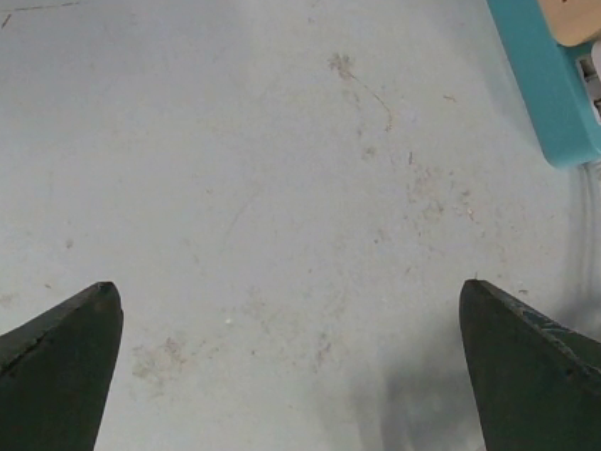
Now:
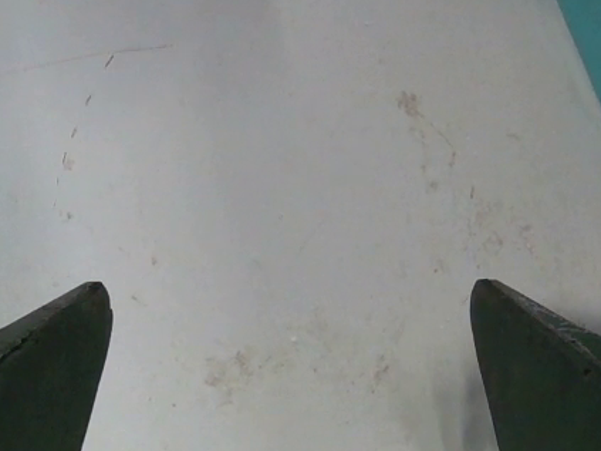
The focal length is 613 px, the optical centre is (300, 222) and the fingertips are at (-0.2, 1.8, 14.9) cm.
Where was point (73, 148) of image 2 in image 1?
out of view
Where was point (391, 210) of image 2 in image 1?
[327, 177]
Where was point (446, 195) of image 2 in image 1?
[384, 161]
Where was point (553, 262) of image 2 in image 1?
[493, 228]
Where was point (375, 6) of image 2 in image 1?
out of view
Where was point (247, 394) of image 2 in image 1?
[180, 383]
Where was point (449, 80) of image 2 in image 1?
[380, 43]
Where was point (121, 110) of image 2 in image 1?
[22, 76]
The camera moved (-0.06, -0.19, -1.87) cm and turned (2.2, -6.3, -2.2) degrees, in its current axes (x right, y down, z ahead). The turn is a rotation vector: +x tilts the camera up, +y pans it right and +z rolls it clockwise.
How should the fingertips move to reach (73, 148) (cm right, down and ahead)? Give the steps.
In image 1: out of view, so can't triangulate
Estimated depth ~ 25.5 cm
Right of the camera = (x - centre x) * depth / focal length = (73 - 300) * 25.5 / 613 = -9.4 cm
Down from the camera = (y - centre y) * depth / focal length = (148 - 222) * 25.5 / 613 = -3.1 cm
From the fingertips = (right, down, depth) - fingertips = (-9.4, -3.1, 25.5) - (-0.2, 1.8, 14.9) = (-9.2, -4.9, 10.6) cm
Would the fingertips close on that exact spot? no
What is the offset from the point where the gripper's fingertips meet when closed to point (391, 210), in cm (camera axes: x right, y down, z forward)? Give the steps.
In image 1: (327, 177)
Lens distortion: small
With the camera's turn undone = (327, 177) rotated by (-2.2, 6.3, 2.2) degrees = (396, 203)
Disparity in y = 203 - 210 = -7 px, too small to triangulate
Estimated depth ~ 28.3 cm
Right of the camera = (x - centre x) * depth / focal length = (391 - 300) * 28.3 / 613 = 4.2 cm
Down from the camera = (y - centre y) * depth / focal length = (210 - 222) * 28.3 / 613 = -0.6 cm
From the fingertips = (right, down, depth) - fingertips = (4.2, -0.6, 28.3) - (-0.2, 1.8, 14.9) = (4.4, -2.4, 13.4) cm
Would the fingertips close on that exact spot? no
